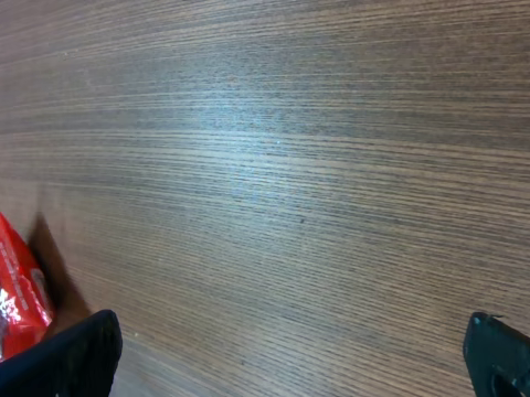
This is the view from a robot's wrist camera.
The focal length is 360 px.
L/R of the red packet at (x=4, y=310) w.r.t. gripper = Left
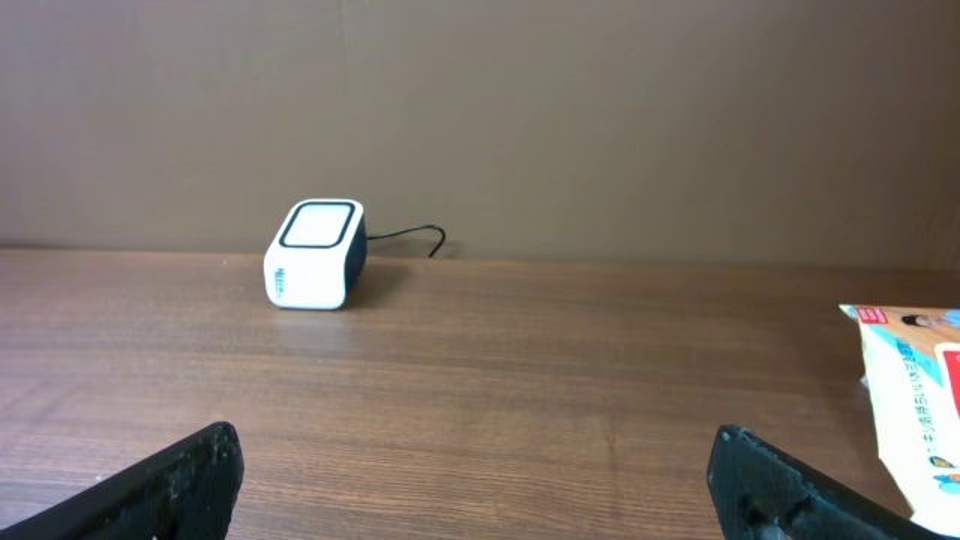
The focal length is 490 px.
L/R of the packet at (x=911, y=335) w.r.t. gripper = Right
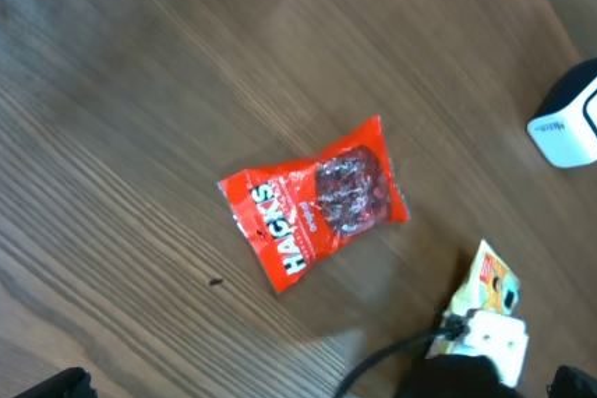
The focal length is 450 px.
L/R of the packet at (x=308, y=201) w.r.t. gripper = Left
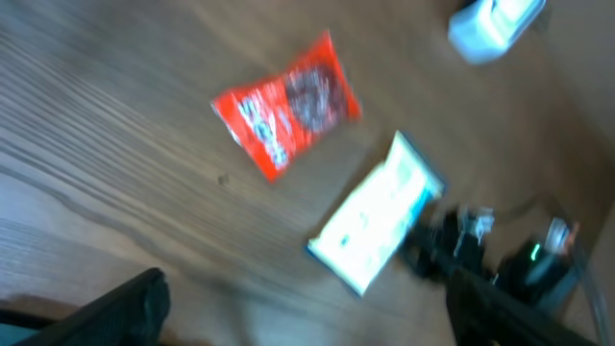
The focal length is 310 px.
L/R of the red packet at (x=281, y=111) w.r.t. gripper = Left
